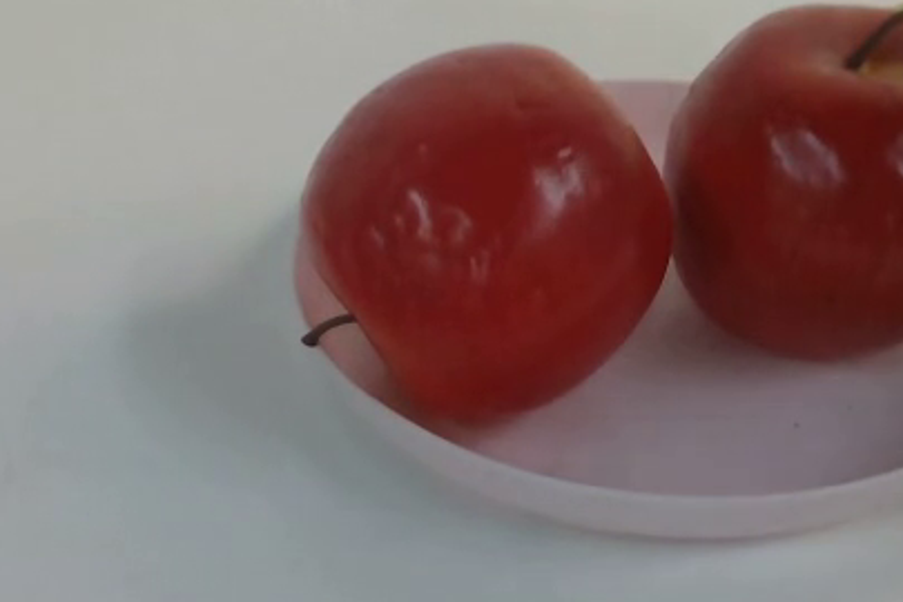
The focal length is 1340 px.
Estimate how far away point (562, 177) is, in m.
0.267
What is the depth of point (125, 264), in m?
0.392
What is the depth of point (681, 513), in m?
0.284
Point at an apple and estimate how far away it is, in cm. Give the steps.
Location: (846, 150)
Edges: (846, 7), (846, 355)
Size in the image = 355 - 7 = 348 px
Actual size ≈ 7.8 cm
Distance from the camera = focal length × actual size / size in the image = 1340 × 7.8 / 348 = 30.0 cm
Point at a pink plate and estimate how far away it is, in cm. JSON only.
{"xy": [703, 438], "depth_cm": 31.6}
